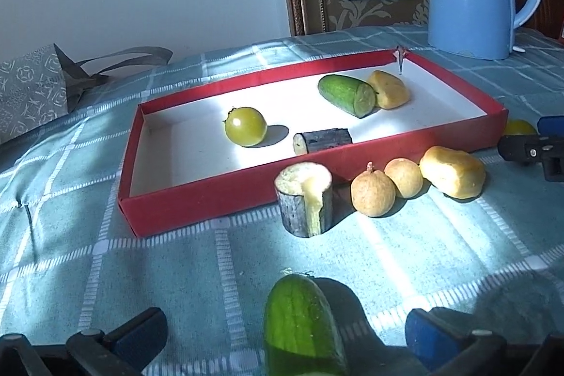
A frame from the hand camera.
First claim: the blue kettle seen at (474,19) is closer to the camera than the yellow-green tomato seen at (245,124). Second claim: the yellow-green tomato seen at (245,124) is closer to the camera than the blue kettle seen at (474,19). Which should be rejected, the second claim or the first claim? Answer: the first claim
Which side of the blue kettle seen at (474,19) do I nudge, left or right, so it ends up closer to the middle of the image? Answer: right
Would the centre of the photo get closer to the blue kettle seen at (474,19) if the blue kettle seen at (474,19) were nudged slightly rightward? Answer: no
